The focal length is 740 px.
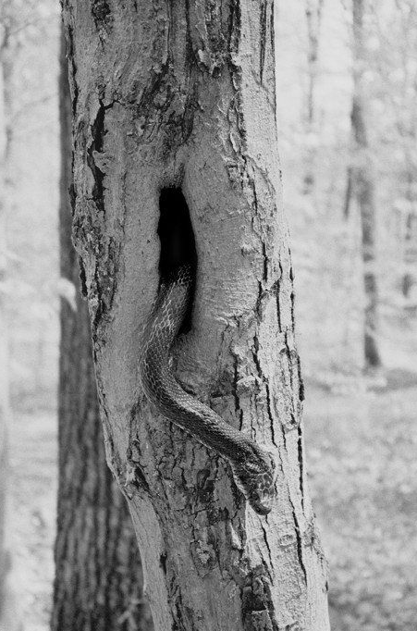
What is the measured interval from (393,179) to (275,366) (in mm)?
12784

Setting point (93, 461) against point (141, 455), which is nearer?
point (141, 455)

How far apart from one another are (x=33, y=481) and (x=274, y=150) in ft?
26.9

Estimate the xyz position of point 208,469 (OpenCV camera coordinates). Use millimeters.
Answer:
(0, 338, 1612)

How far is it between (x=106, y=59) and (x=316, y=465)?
7.68 m

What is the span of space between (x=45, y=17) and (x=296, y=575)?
16.3 feet

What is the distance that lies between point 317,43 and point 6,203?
188 inches

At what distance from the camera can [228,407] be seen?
5.30 feet

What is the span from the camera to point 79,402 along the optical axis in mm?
3705

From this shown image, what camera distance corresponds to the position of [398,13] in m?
6.60

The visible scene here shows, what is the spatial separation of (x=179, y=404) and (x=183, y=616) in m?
0.54

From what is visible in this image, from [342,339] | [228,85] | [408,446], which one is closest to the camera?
[228,85]

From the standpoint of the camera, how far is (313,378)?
1370 cm

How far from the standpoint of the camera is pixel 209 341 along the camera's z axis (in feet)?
5.33

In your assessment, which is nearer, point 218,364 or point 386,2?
point 218,364

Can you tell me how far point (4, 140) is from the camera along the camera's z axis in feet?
16.4

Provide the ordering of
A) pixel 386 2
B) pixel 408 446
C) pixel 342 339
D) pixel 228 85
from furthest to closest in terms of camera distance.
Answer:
pixel 342 339
pixel 408 446
pixel 386 2
pixel 228 85

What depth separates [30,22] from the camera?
16.3 ft

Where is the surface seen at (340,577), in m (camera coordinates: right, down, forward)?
(1.02, 2.02, 5.67)

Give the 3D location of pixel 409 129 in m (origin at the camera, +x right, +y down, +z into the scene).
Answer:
(2.23, -2.06, 8.30)

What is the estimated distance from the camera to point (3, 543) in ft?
17.0

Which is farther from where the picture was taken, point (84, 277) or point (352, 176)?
point (352, 176)

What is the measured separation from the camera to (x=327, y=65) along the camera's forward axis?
883cm
